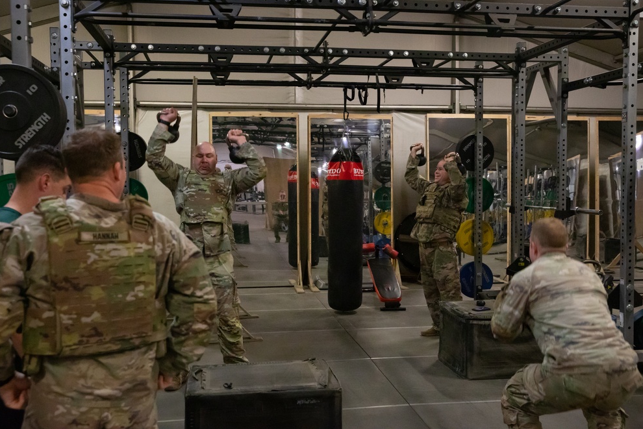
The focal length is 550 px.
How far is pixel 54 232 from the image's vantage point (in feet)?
5.37

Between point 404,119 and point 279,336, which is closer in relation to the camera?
point 279,336

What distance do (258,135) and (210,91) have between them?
997 mm

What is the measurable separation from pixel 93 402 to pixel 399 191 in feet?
23.9

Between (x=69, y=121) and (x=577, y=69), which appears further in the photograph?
(x=577, y=69)

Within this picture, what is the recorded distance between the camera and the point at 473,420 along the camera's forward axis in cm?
351

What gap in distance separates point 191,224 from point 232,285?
570 mm

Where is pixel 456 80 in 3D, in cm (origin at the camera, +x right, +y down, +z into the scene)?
(218, -215, 891)

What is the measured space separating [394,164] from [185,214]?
4958mm

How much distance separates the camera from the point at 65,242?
64.7 inches

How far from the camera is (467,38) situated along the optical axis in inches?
350

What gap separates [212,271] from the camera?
419cm

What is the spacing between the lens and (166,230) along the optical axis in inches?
72.2

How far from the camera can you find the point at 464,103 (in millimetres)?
8774

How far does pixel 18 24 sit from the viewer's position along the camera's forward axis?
114 inches

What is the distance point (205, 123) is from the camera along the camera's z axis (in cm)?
812

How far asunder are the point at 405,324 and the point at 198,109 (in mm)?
4395

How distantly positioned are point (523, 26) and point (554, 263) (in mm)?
1979

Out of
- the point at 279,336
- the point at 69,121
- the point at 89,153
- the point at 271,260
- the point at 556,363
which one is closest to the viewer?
the point at 89,153

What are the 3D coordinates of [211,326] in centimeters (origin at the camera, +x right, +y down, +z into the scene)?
(-38, 39, 191)

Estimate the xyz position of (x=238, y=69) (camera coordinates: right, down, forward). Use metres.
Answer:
(-0.74, -1.30, 4.93)

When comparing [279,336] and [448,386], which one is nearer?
[448,386]

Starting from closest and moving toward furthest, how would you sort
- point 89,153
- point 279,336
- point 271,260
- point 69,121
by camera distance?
point 89,153
point 69,121
point 279,336
point 271,260
